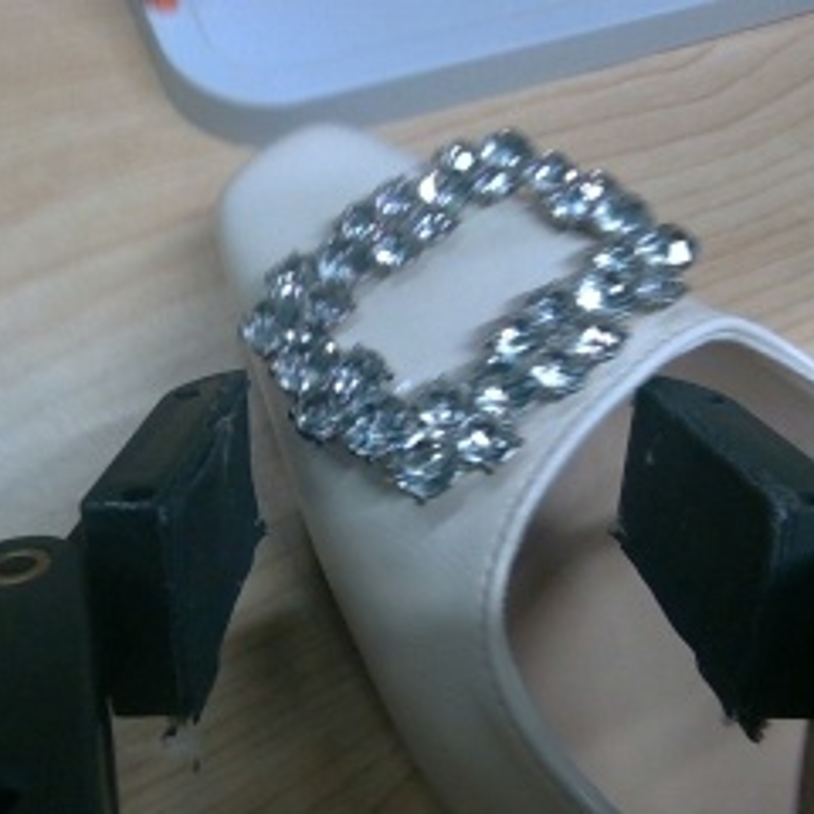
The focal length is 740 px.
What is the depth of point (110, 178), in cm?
14.6
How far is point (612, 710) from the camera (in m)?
0.125
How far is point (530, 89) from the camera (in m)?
0.166
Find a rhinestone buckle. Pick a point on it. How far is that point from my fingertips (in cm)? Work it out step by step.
Where the fingertips would meet: at (436, 456), depth ≈ 11.4 cm
Rhinestone buckle: at (429, 432), depth ≈ 9.4 cm
Ahead = object depth − fingertip depth = 9.4 − 11.4 = -2.0 cm
Right of the fingertips ≈ -0.2 cm
Down from the fingertips ≈ -0.4 cm
Distance = √(ahead² + right² + down²) = √((-2.0)² + (-0.2)² + (-0.4)²) = 2.0 cm
